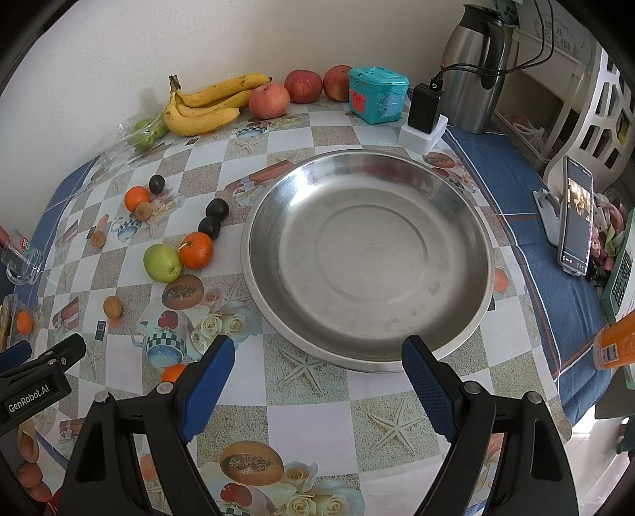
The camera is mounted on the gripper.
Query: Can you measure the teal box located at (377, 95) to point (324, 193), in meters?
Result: The real-world distance between the teal box located at (377, 95) and point (324, 193) is approximately 0.197 m.
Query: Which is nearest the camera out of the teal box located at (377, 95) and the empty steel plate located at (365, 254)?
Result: Comparing how far the teal box located at (377, 95) and the empty steel plate located at (365, 254) are from the camera, the nearer is the empty steel plate.
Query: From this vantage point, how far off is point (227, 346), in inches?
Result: The estimated depth of point (227, 346) from the camera is 4.1 in.
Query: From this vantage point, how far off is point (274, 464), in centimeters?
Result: Seen from the camera, point (274, 464) lies at a depth of 14.6 cm.
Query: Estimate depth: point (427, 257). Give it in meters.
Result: The range from the camera to point (427, 257) is 0.227 m.
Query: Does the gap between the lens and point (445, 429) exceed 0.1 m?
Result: no
